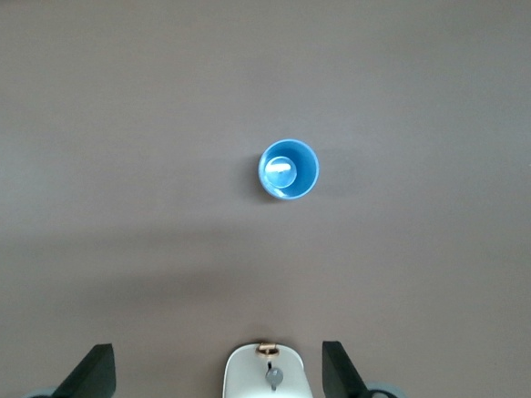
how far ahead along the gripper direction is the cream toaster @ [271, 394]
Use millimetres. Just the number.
289
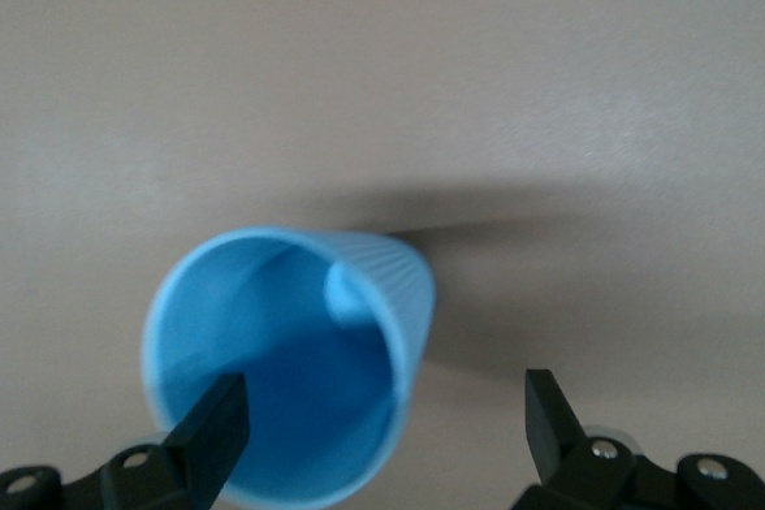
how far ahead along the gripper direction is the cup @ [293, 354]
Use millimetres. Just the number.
50
